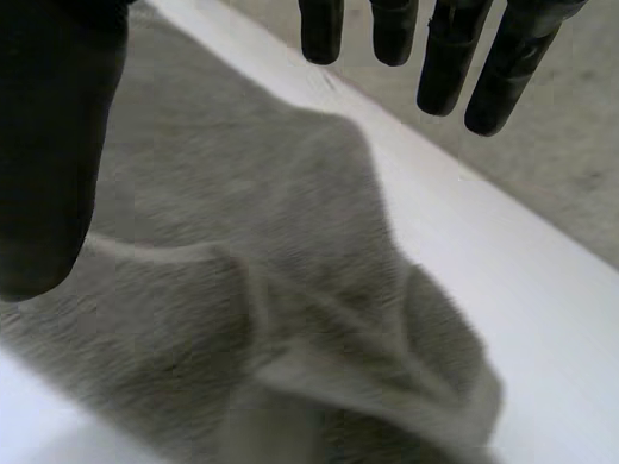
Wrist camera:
what depth is the spot at (551, 320) at
In cm, please.
=> 42.1
So how far away from us is the spot at (606, 179) in this picture in cm?
=> 56.0
What's nearer the camera in this picture, the spot at (594, 312) or the spot at (298, 88)?
=> spot at (594, 312)
How far from the camera would you say the spot at (560, 174) is in cm?
=> 59.0
What's the distance to the spot at (539, 174) from the camera position in cm?
=> 60.5
Would you say the spot at (433, 168) sits under 26 centimeters away from the camera? Yes or no?
=> no
